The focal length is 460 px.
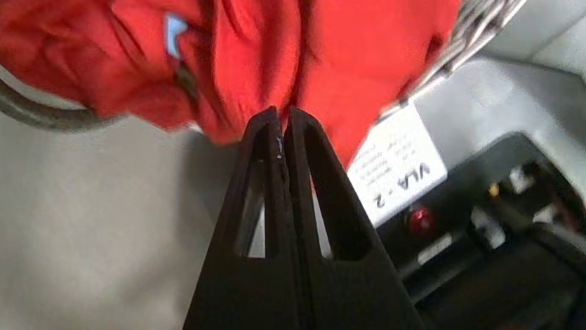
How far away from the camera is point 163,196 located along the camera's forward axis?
66.6 centimetres

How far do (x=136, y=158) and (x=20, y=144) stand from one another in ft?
0.511

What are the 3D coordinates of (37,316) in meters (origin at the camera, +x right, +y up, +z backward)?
(-0.401, -0.238, -0.682)

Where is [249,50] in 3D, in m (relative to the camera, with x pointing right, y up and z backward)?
(-0.021, 0.054, -0.211)

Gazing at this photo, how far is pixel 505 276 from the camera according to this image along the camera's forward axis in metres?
0.418

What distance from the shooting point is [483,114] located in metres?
0.453

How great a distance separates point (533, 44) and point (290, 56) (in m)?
0.617

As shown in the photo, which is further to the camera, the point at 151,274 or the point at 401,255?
the point at 151,274

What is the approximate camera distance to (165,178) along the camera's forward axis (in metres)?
0.657

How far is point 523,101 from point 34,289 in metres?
0.696

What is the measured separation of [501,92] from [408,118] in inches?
3.85

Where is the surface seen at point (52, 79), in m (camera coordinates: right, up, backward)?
(-0.128, 0.045, -0.227)

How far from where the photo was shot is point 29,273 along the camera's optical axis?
65.3cm

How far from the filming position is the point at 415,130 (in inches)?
17.17

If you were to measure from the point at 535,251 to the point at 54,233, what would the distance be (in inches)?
23.66

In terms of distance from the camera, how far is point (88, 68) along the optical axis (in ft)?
0.721

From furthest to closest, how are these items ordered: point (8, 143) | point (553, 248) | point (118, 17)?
point (8, 143) > point (553, 248) > point (118, 17)

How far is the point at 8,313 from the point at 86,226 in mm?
193

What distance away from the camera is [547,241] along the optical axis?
1.376ft

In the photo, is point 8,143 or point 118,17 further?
point 8,143

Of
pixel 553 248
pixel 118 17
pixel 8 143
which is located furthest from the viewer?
pixel 8 143

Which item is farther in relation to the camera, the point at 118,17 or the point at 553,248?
the point at 553,248

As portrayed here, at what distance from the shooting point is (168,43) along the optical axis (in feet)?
0.715
